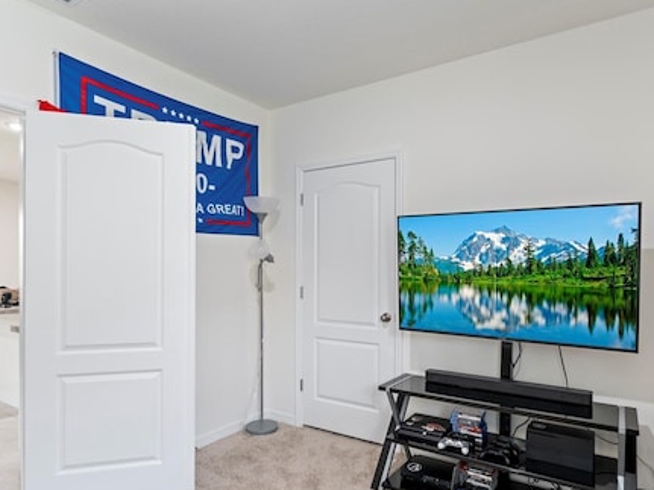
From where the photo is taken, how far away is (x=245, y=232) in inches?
141

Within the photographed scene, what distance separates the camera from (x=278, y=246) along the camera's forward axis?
372cm

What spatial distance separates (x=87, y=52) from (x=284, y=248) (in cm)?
183

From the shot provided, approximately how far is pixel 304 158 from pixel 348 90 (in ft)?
2.02

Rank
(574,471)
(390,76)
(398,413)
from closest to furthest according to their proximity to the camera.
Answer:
(574,471)
(398,413)
(390,76)

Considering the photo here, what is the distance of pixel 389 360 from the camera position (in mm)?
3108

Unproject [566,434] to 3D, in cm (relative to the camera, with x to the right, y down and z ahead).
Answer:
(119, 94, 210)

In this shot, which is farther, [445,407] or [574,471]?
[445,407]

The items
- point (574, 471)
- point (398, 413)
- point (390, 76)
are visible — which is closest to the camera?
point (574, 471)

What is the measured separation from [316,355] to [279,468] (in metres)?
0.92

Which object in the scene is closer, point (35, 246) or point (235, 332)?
point (35, 246)

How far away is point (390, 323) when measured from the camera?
3.12 metres

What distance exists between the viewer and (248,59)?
296cm

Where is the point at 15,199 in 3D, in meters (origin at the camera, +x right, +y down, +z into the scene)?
(-4.75, -0.68, 7.06)

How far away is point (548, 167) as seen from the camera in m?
2.56

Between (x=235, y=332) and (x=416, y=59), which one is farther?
(x=235, y=332)

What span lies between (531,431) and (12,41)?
128 inches

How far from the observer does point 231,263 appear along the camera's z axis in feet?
11.4

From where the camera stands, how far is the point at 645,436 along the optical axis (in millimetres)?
2190

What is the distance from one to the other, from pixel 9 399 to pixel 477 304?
14.1 ft

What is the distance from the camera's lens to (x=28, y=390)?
2219 mm

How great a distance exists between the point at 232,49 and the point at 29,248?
162 cm

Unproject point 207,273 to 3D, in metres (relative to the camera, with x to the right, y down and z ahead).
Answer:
(-0.87, 0.22, 3.28)
